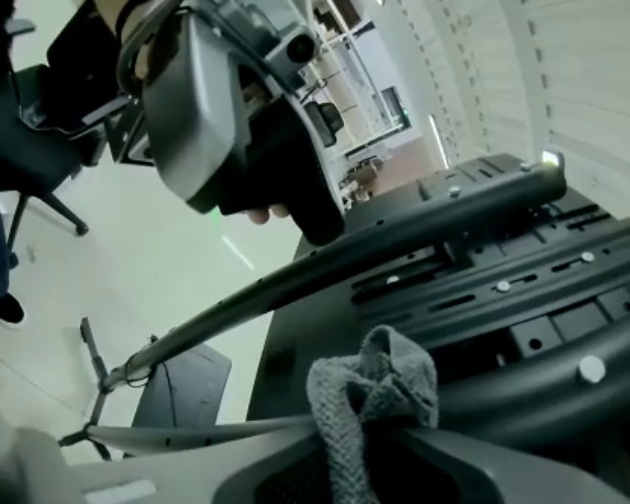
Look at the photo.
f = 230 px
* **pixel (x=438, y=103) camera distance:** 385.5 cm
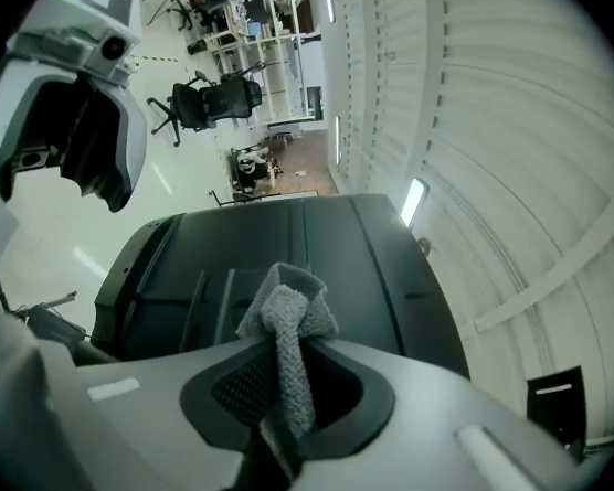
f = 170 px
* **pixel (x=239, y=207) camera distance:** 39.7 cm
